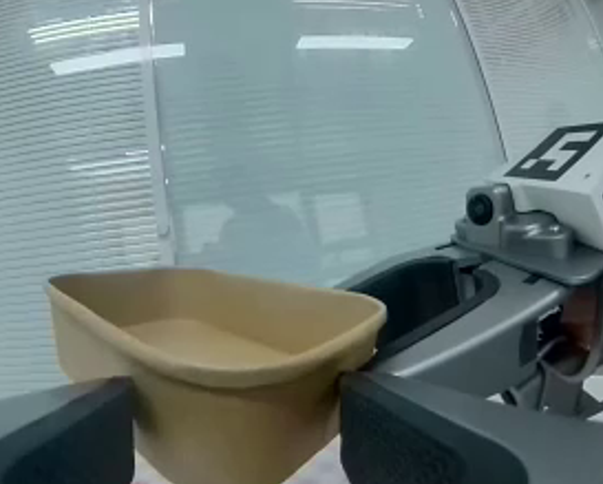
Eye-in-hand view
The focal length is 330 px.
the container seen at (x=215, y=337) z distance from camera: 15.7 cm
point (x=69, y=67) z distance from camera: 68.3 cm
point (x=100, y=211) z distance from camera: 70.7 cm
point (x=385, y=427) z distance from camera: 7.6 cm
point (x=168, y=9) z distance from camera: 75.0 cm
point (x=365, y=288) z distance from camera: 19.7 cm
